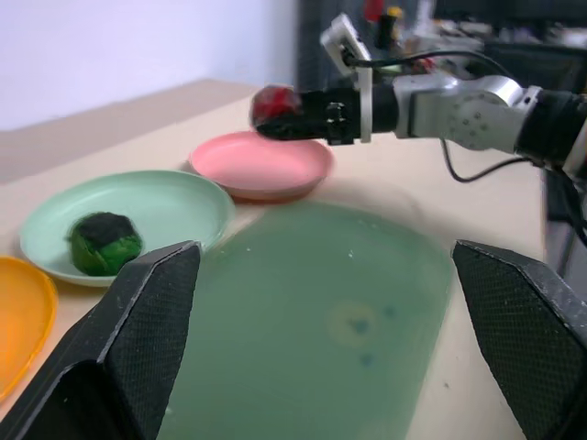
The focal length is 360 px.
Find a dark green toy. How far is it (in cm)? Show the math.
Position in the image: (105, 242)
Endpoints: (105, 213), (105, 275)
Span in the image = 275 - 213 = 62 px
Actual span ~ 5.3 cm
Depth = focal length * actual span / span in the image = 360 * 5.3 / 62 = 30.8 cm
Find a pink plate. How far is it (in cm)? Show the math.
Position in the image: (255, 167)
Endpoints: (190, 157), (325, 176)
Span in the image = sqrt((325 - 190)**2 + (176 - 157)**2) = 136 px
Actual span ~ 18.4 cm
Depth = focal length * actual span / span in the image = 360 * 18.4 / 136 = 48.7 cm
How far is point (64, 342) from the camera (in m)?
0.06
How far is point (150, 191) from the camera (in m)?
0.42
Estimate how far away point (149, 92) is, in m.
0.82
